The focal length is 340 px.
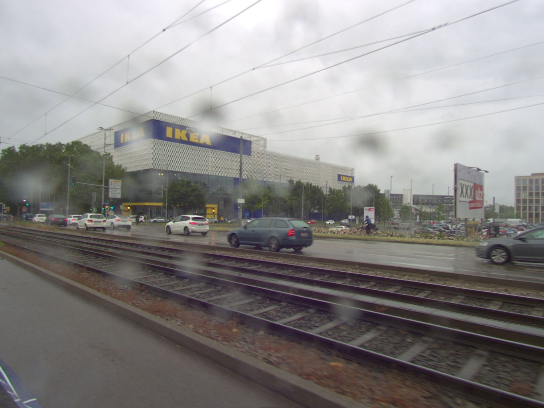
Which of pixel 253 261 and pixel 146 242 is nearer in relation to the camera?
pixel 253 261

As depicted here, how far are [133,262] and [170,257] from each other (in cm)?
231

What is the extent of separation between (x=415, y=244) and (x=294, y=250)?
13.4m

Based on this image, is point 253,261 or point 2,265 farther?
point 253,261

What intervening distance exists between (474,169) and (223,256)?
24144 mm

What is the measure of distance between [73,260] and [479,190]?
31.8 metres

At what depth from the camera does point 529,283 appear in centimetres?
1126

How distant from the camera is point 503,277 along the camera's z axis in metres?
11.8

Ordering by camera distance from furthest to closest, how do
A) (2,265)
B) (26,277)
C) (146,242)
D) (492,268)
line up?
(146,242), (492,268), (2,265), (26,277)

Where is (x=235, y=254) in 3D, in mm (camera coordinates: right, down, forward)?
(-1533, 2091, 14308)

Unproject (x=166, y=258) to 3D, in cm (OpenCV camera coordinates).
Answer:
(-453, 228, 1452)

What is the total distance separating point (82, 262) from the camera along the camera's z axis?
1317 cm

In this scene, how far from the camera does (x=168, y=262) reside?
1251 cm

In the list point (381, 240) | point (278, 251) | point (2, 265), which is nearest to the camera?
point (2, 265)

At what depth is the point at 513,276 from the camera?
38.0ft

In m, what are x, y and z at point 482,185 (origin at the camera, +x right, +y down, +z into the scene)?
(19.52, -1.68, 31.50)

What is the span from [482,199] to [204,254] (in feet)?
91.6

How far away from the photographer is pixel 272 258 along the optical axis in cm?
1284

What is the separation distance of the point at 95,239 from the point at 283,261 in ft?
58.4

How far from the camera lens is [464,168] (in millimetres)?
27709

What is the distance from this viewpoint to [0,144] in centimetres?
2556

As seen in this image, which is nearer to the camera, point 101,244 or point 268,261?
point 268,261

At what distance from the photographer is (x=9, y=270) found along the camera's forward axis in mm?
9014
